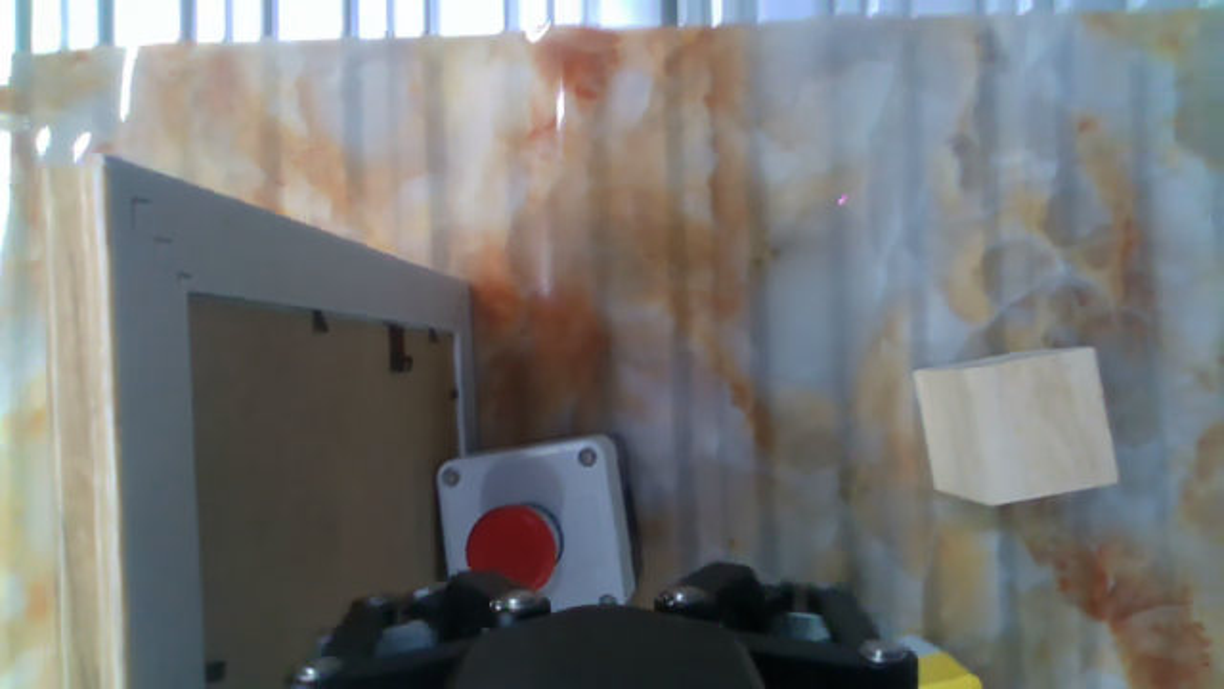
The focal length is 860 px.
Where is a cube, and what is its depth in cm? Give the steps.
Position in the image: (1014, 404)
Opposite edges: (1004, 357), (1029, 498)
Size in the image = √((1029 - 1004)² + (498 - 357)²) = 143 px
Actual size ≈ 6.2 cm
Depth = focal length × actual size / size in the image = 860 × 6.2 / 143 = 37.3 cm
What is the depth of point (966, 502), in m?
0.43
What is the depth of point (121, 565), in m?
0.17
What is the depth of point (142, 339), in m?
0.18
